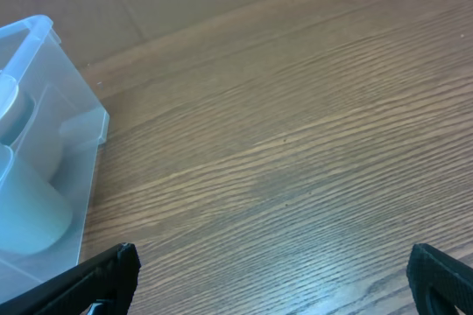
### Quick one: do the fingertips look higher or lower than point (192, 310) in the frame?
Higher.

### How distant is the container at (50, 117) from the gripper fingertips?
294 mm.

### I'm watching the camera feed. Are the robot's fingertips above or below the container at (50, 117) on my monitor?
Below.

